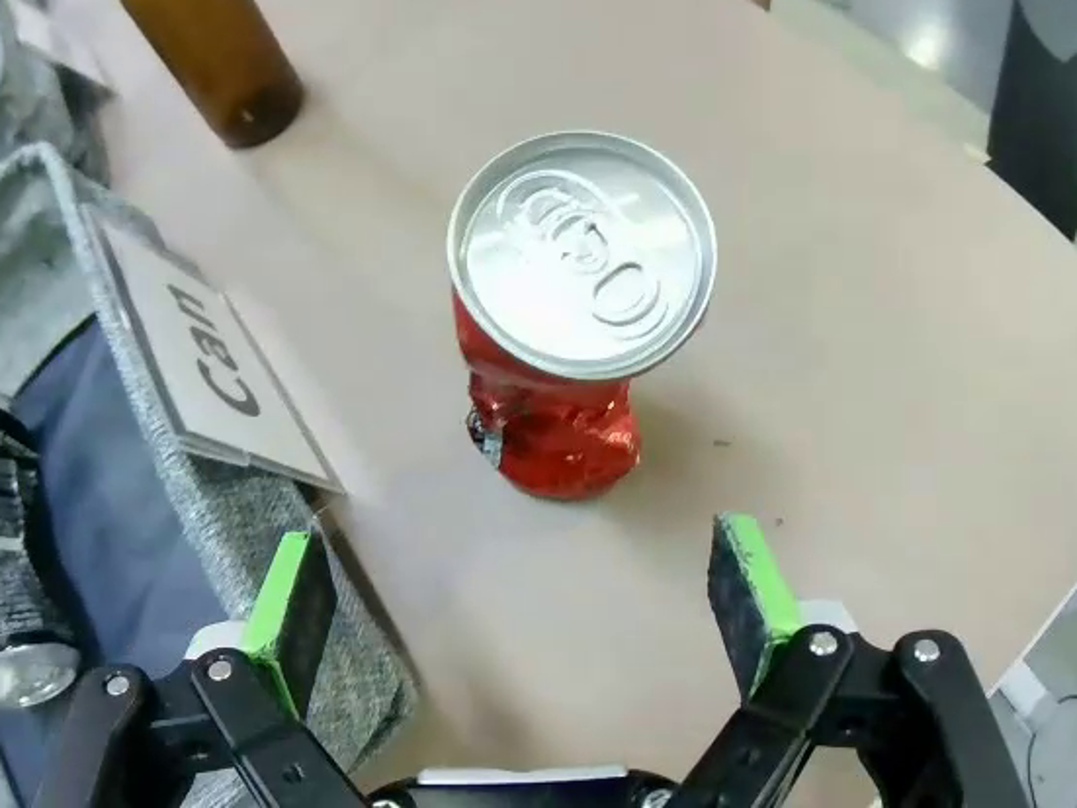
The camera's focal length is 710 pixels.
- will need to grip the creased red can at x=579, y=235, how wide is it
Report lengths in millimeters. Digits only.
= 46
